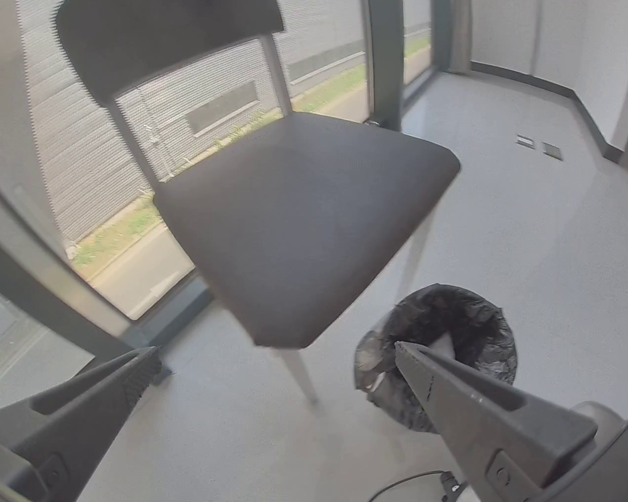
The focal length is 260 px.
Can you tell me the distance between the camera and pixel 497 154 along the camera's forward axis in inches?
43.20

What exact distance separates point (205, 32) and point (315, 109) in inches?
26.79

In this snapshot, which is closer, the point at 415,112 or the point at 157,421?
the point at 157,421

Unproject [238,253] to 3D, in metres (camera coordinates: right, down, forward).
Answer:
(-0.079, 0.003, 0.263)

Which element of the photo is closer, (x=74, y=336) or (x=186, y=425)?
(x=74, y=336)

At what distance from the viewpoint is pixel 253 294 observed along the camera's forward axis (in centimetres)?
23.1

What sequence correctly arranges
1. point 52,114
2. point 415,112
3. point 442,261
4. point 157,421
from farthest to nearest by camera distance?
point 415,112 > point 442,261 > point 157,421 > point 52,114

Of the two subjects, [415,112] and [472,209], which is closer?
[472,209]

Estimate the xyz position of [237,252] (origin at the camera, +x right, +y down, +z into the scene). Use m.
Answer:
(-0.081, 0.002, 0.263)

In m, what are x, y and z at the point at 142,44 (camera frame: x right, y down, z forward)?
(-0.239, -0.300, 0.244)

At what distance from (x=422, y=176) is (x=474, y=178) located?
2.955 ft

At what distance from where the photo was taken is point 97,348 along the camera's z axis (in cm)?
37.5

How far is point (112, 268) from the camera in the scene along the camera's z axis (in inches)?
20.00

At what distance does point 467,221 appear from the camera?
0.859 m

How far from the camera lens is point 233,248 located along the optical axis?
267 millimetres

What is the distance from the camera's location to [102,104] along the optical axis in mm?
267

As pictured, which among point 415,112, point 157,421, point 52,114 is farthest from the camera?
point 415,112

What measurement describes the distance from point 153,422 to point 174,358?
0.590 ft

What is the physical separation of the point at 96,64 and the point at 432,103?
1.858m

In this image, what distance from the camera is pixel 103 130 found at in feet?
1.176

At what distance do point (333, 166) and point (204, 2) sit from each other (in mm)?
344

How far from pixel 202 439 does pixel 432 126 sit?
167.0 cm

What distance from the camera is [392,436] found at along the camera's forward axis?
48.9 cm
